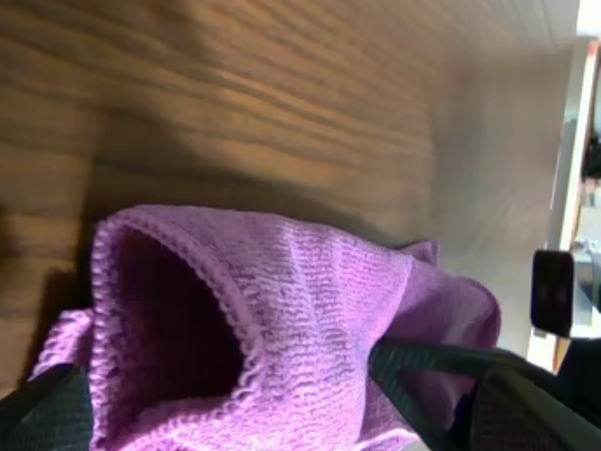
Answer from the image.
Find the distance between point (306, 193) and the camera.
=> Roughly 20.9 centimetres.
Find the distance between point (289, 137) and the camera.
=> Roughly 19.2 centimetres.
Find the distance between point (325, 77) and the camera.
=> Roughly 20.7 centimetres.
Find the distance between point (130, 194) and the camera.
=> Roughly 13.4 centimetres.
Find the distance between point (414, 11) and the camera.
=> Roughly 27.4 centimetres.
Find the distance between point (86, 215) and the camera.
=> Roughly 12.4 centimetres.
